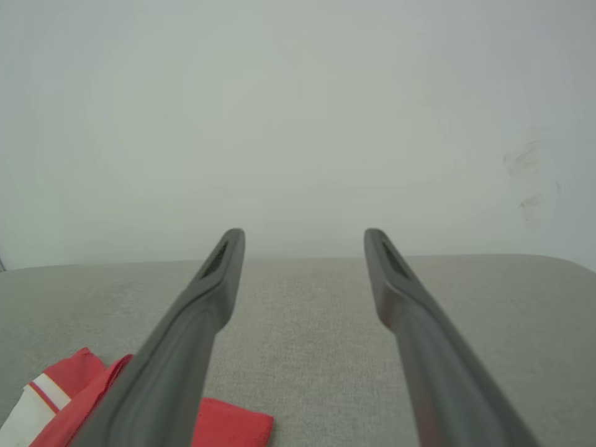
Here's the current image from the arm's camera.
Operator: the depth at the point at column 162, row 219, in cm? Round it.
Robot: 74 cm from the camera.
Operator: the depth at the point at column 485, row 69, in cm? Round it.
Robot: 53 cm from the camera.
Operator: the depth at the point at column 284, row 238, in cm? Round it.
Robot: 70 cm from the camera.
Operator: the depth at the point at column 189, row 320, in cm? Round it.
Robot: 7 cm from the camera.
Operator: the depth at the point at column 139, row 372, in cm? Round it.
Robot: 6 cm from the camera.
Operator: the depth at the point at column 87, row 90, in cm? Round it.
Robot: 66 cm from the camera.
